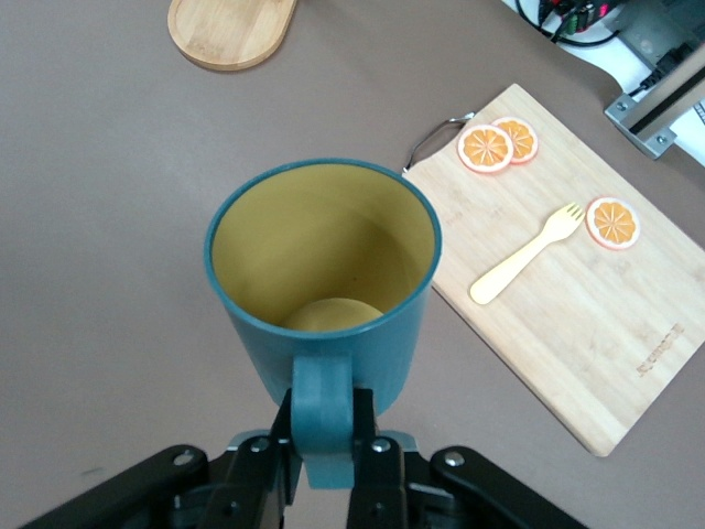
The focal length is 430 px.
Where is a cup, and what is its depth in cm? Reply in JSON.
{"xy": [324, 247], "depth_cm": 19.7}
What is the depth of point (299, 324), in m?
0.221
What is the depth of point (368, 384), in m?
0.155
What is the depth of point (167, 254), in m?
0.433
